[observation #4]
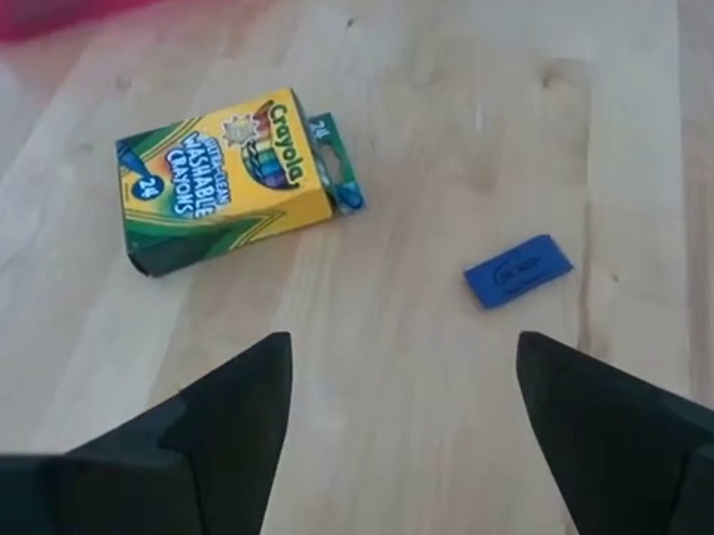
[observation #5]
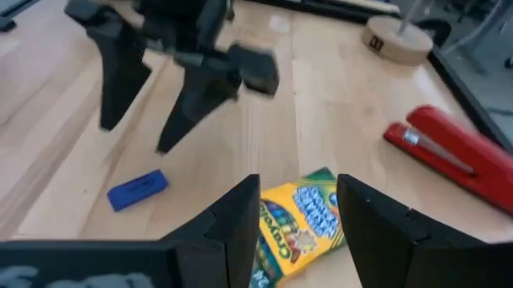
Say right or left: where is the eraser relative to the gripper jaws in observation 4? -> right
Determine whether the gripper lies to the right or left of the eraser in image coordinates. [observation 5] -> right
